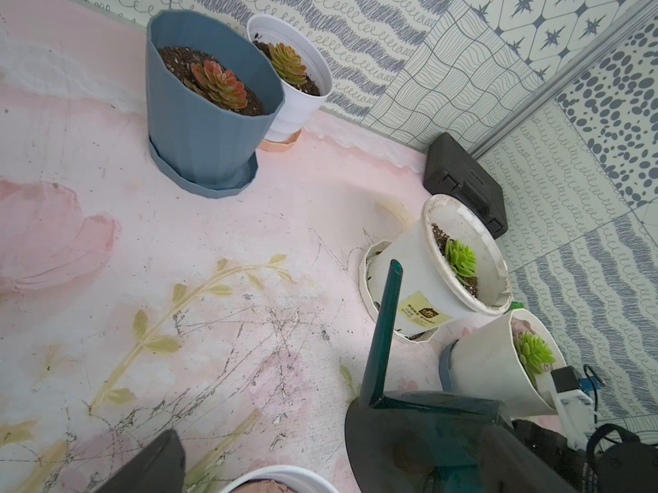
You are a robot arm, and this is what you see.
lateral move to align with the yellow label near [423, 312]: right by 12.3 cm
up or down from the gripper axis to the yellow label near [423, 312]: down
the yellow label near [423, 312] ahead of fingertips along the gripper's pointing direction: 28.5 cm
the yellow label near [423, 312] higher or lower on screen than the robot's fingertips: higher
